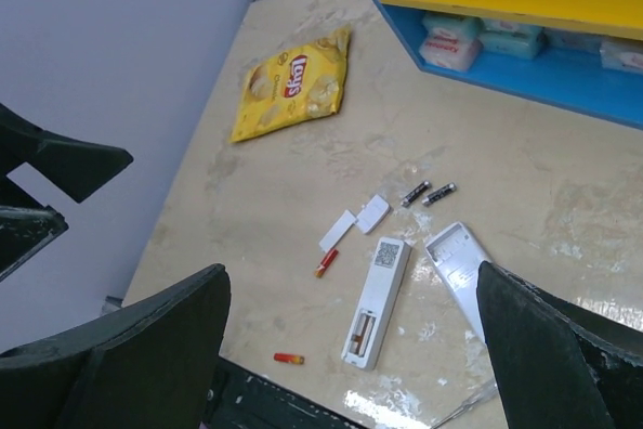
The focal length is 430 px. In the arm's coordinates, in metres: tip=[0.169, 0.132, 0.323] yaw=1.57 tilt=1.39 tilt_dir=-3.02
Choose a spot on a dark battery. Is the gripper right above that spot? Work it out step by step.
Dark battery: at (424, 184)
Where the gripper would land: (542, 374)
Offset right in the image ~ -0.091 m
Offset up in the image ~ 0.223 m
Image right, in the arm's axes = (cos(yaw), sin(yaw)) = (cos(1.57), sin(1.57)) = (0.001, 1.000)
Image up, in the arm's axes = (-sin(yaw), cos(yaw)) = (-1.000, 0.001)
Move = offset right * image right + offset up * image up = -0.091 * (0.001, 1.000) + 0.223 * (-1.000, 0.001) = (-0.223, -0.091) m
Goal = tip + move = (0.169, 0.132) + (-0.223, -0.091) = (-0.054, 0.041) m
Length of the move = sqrt((-0.223)**2 + (-0.091)**2) = 0.241 m
Lined up (within 0.02 m)? 0.241 >= 0.02, so no
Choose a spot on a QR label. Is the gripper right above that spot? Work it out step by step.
QR label: at (388, 251)
Where the gripper would land: (542, 374)
Offset right in the image ~ -0.139 m
Offset up in the image ~ 0.142 m
Image right, in the arm's axes = (cos(yaw), sin(yaw)) = (cos(1.57), sin(1.57)) = (0.001, 1.000)
Image up, in the arm's axes = (-sin(yaw), cos(yaw)) = (-1.000, 0.001)
Move = offset right * image right + offset up * image up = -0.139 * (0.001, 1.000) + 0.142 * (-1.000, 0.001) = (-0.142, -0.139) m
Goal = tip + move = (0.169, 0.132) + (-0.142, -0.139) = (0.027, -0.007) m
Length of the move = sqrt((-0.142)**2 + (-0.139)**2) = 0.199 m
Lined up (within 0.02 m)? 0.199 >= 0.02, so no
